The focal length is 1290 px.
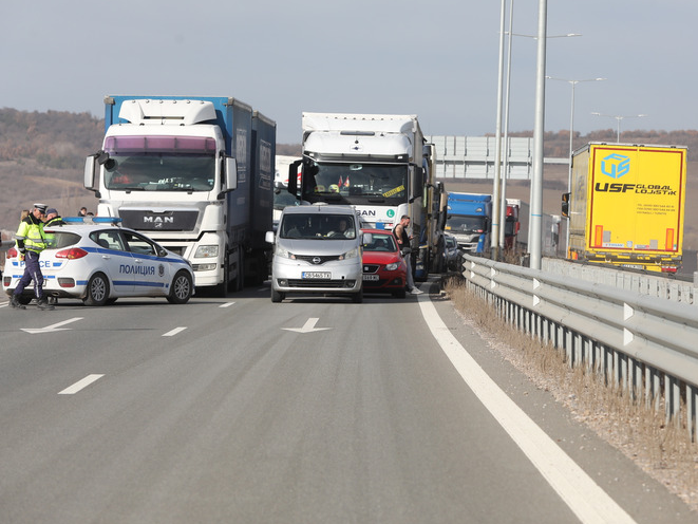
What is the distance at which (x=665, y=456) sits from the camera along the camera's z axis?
7.60 meters

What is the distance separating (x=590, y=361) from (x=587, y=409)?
6.62ft

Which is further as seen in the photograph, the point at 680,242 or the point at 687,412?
the point at 680,242

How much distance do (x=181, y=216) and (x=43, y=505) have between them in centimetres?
1940

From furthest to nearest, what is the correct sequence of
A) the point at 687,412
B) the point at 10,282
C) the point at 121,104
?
the point at 121,104 → the point at 10,282 → the point at 687,412

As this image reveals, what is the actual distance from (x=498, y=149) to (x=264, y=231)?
637 inches

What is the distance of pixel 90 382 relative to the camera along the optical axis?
1151 centimetres

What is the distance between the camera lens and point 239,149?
91.3 feet

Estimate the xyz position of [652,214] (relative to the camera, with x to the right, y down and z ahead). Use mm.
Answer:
(7190, -1115, 30260)

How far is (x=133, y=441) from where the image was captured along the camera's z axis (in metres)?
8.35

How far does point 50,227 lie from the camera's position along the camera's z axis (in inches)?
879

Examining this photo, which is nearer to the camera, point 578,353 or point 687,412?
point 687,412

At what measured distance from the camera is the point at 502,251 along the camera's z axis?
41006 mm

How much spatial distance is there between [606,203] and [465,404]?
2108cm

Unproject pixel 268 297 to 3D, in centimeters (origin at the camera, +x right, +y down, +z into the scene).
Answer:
(-170, 75, 2741)

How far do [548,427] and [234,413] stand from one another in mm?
2325

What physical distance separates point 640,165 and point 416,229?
565cm

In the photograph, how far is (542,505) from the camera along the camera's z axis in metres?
6.39

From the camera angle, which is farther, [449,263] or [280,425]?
[449,263]

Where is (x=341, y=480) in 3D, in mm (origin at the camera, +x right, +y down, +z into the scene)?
(-40, 1196, 7076)

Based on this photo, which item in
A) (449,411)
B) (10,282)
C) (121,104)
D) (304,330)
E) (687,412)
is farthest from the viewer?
(121,104)

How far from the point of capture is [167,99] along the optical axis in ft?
87.4

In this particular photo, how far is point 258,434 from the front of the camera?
859 cm
